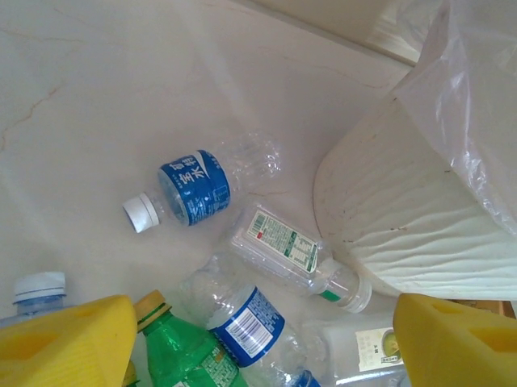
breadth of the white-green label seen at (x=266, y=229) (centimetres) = 2.6
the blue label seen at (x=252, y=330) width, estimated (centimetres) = 5.1
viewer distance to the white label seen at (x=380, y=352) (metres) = 0.289
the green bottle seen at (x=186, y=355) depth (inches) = 9.3
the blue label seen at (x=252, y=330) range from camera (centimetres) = 25.7
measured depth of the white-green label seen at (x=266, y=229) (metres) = 0.288
